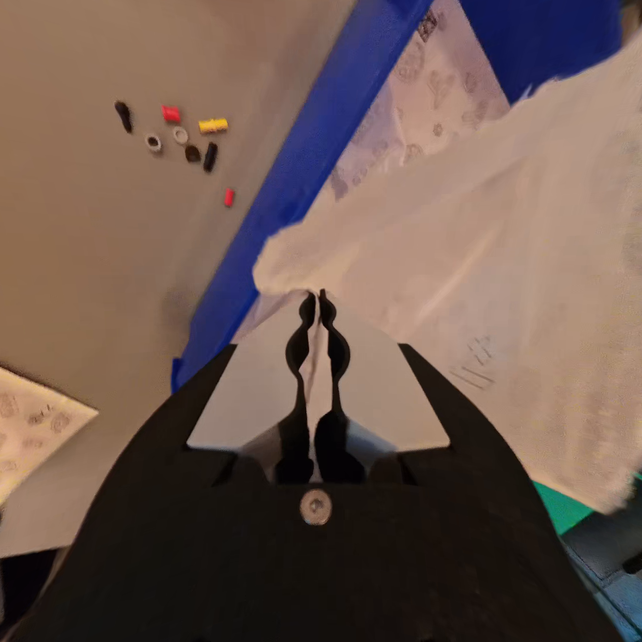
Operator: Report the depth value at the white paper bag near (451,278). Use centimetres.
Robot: approx. 12.3 centimetres
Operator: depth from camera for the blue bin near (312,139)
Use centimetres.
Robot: approx. 13.1 centimetres
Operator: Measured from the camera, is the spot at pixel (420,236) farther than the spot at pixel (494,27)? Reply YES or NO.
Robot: NO
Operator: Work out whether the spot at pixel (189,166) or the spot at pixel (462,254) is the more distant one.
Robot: the spot at pixel (189,166)
